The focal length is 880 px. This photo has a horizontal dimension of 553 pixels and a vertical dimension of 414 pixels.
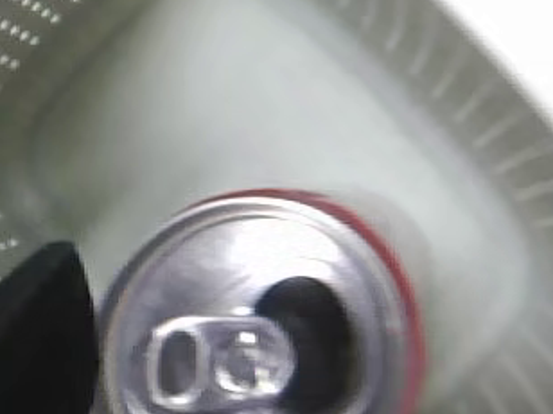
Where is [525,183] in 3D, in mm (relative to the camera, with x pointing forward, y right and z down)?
(327, 94, -9)

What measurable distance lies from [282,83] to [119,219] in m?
0.085

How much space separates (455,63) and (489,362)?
0.117m

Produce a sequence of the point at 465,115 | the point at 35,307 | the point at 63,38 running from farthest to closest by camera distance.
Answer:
the point at 63,38 > the point at 465,115 > the point at 35,307

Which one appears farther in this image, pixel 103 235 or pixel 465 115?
pixel 103 235

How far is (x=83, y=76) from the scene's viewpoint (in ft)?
1.198

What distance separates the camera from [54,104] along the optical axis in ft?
1.200

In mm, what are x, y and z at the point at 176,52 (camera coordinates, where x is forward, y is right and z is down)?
(361, -41, -63)

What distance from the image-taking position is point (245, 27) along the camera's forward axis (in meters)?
0.358

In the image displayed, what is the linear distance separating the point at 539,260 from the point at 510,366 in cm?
4.2

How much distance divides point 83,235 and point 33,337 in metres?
0.266

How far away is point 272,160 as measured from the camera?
353mm

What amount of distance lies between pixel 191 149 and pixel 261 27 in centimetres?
5.7

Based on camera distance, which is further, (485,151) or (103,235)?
(103,235)

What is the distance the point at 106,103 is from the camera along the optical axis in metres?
0.364

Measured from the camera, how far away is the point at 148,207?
1.181 ft

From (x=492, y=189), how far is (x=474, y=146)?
18mm

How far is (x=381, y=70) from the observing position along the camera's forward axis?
34.8cm

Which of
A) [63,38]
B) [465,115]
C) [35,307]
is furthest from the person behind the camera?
[63,38]

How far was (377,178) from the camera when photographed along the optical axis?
34.7 cm

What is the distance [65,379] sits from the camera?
11.3cm

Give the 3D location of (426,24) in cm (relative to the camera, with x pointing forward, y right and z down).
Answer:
(31.8, 5.5, -6.8)
